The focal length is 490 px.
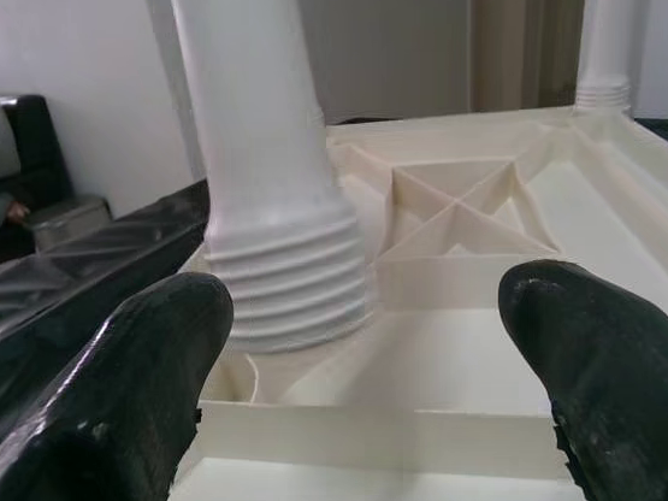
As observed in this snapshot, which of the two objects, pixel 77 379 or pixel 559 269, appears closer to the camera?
pixel 77 379

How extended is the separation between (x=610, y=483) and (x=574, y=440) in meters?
0.01

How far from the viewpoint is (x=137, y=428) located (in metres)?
0.06

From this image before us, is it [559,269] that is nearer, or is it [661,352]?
[661,352]

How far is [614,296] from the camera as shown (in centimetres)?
7.6

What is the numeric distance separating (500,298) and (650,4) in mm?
543

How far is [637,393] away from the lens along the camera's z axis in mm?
64

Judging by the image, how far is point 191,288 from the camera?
0.09m

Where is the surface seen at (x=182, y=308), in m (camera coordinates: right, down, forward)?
(-0.026, 0.010, 0.083)

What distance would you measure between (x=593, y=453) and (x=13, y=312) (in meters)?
0.43

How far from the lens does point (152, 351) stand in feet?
0.23

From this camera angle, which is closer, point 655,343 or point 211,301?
point 655,343

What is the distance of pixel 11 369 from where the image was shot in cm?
32.7

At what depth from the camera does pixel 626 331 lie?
6.9 centimetres

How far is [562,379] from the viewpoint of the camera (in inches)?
3.20

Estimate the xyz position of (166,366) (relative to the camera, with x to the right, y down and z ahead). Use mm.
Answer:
(-25, 17, 72)

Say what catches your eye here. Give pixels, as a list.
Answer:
- threads (288,280)

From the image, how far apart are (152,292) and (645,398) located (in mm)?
75
